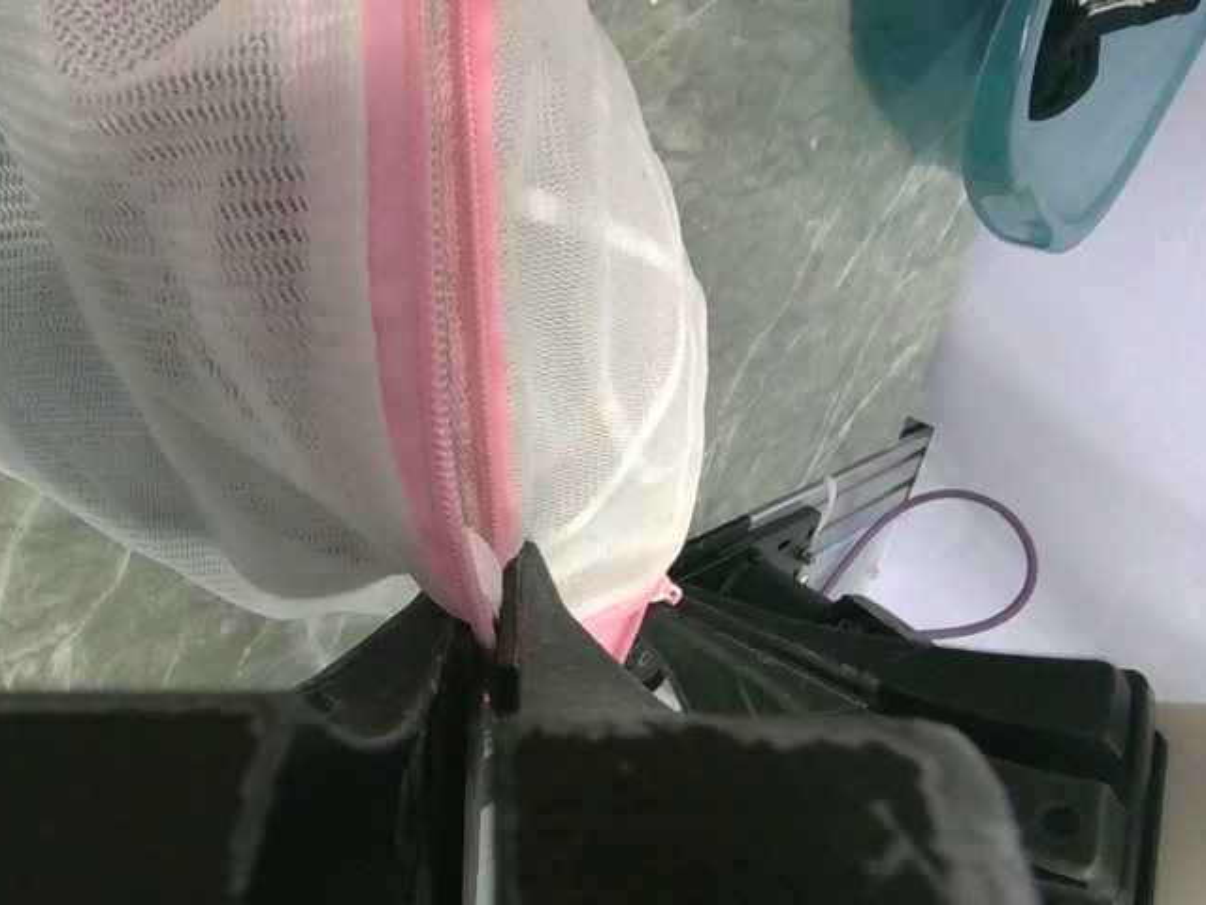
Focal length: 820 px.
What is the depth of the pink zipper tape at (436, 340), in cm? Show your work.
Physical size ≈ 1.6 cm
Edge pixels: (374, 324), (500, 319)
Apparent size = sqrt((500 - 374)^2 + (324 - 319)^2) = 126 px
Distance from the camera = focal length * physical size / apparent size = 820 * 1.6 / 126 = 10.4 cm
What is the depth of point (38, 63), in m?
0.098
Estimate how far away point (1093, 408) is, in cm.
57.5
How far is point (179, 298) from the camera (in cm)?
10.6
